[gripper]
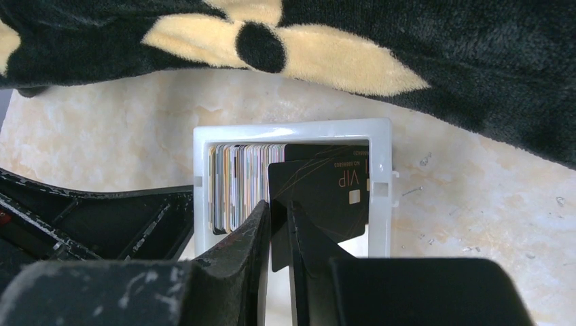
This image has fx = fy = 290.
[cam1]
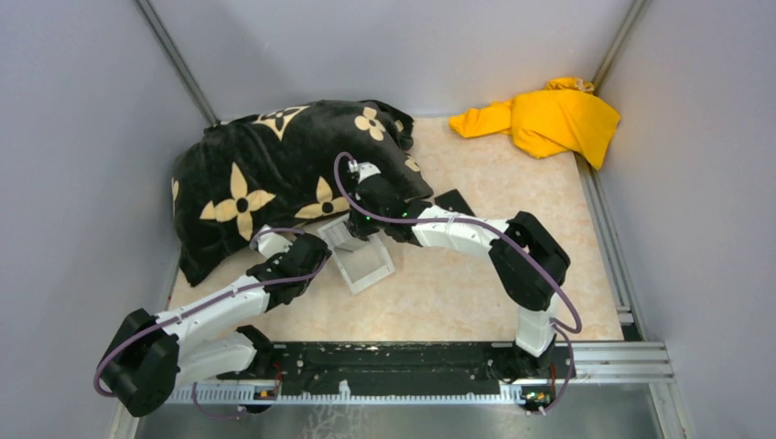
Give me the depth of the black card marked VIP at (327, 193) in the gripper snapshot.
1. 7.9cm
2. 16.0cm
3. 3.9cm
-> 2
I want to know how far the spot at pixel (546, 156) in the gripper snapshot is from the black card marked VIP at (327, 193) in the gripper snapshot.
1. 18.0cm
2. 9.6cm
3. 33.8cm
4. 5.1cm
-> 2
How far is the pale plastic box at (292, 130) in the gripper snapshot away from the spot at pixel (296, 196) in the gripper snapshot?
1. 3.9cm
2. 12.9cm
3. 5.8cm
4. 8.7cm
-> 1
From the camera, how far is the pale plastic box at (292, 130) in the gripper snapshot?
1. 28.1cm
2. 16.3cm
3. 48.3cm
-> 2
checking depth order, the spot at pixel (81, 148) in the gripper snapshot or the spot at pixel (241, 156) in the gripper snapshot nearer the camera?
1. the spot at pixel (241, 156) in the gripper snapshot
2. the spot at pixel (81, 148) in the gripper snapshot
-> 1
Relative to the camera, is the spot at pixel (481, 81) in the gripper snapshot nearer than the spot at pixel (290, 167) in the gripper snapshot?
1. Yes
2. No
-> 1
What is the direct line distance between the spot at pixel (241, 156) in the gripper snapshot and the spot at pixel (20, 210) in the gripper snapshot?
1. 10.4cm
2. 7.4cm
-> 1
